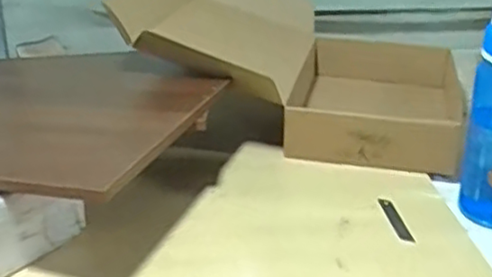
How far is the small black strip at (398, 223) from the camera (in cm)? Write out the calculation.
Edge pixels: (382, 198), (408, 242)
Actual span: about 6.7 cm
Apparent span = sqrt((408 - 382)^2 + (242 - 198)^2) = 51 px
Focal length: about 680 px
Distance = focal length * actual span / apparent span = 680 * 6.7 / 51 = 89.3 cm
